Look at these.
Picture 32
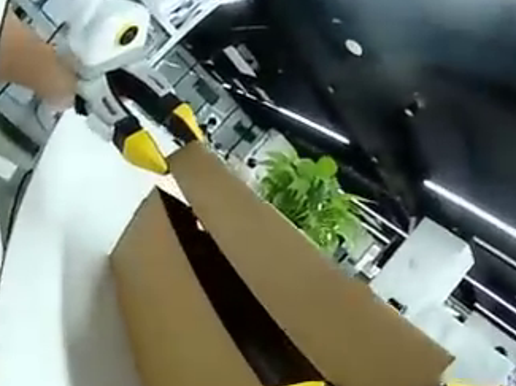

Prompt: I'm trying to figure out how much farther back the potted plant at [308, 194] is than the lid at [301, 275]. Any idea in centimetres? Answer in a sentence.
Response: That's about 71.9 cm.

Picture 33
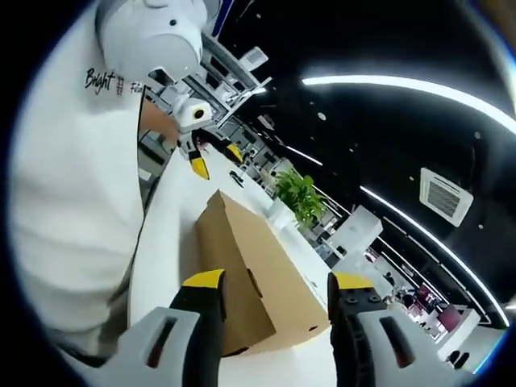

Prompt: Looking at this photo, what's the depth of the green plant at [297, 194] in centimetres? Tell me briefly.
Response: 88.8 cm from the camera.

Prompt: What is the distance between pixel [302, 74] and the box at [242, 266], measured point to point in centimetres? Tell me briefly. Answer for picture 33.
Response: roughly 331.3 cm

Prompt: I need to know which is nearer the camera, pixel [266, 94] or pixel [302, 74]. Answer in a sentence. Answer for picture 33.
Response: That would be pixel [302, 74].

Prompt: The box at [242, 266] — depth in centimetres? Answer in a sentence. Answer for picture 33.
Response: Its depth is about 18.8 cm.

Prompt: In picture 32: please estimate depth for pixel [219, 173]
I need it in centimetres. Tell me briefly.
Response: 25.6 cm.

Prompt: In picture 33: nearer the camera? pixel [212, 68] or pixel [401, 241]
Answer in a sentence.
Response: That would be pixel [212, 68].

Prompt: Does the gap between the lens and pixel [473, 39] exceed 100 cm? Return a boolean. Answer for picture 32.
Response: True

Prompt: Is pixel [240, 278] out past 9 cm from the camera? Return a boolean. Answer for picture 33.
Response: True

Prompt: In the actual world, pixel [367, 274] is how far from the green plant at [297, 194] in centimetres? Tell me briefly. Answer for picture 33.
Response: approx 81.6 cm

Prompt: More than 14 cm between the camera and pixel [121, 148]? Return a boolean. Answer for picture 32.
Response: True

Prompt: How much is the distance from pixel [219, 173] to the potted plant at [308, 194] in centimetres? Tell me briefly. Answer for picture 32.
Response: 63.6 cm or so.

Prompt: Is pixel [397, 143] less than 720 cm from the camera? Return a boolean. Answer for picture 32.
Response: True

